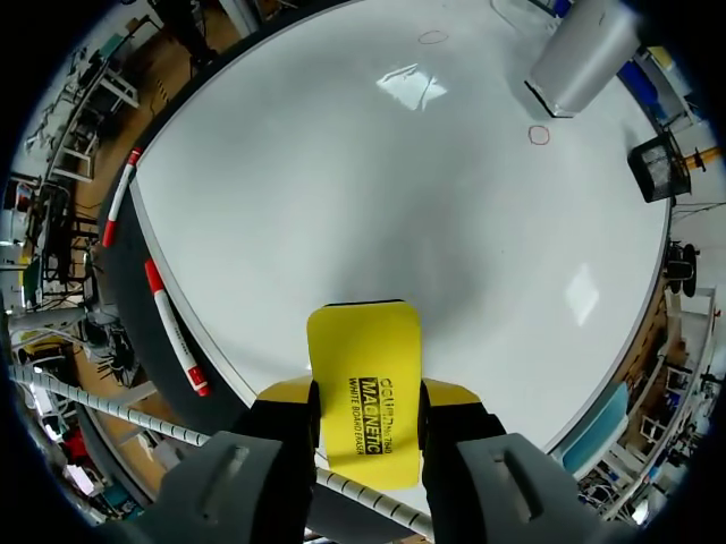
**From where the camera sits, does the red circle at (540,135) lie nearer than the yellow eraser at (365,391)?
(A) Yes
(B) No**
(B) No

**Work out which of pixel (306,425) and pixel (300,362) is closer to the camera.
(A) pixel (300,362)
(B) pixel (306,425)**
(B) pixel (306,425)

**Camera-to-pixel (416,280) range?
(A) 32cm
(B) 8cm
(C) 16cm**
(C) 16cm

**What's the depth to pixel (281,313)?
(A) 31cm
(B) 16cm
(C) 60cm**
(B) 16cm

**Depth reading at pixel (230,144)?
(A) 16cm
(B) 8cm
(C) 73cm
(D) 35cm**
(A) 16cm

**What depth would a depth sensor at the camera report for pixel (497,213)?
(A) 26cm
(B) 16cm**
(B) 16cm

